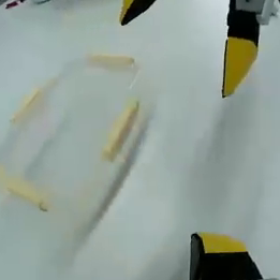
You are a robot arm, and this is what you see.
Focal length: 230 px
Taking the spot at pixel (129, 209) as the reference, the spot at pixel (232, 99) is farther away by 7 centimetres.
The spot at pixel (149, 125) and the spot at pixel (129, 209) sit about 11 centimetres from each other.
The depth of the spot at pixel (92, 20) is 48 centimetres.
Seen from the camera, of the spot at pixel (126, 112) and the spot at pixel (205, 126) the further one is the spot at pixel (205, 126).
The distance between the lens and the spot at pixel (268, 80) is 31 centimetres.
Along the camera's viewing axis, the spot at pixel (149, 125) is 28 centimetres out.
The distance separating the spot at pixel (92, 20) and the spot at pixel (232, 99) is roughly 37 centimetres.
